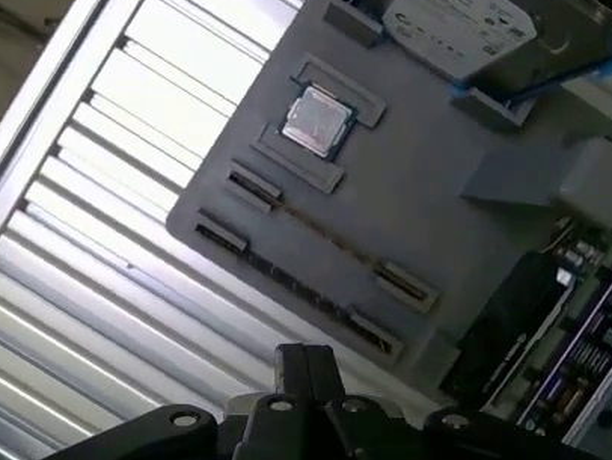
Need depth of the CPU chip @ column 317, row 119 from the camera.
13.8 inches
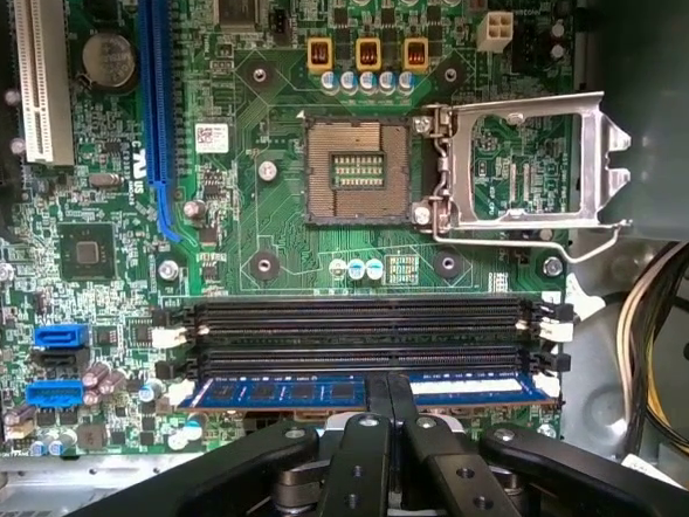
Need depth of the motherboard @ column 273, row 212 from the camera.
7.4 inches
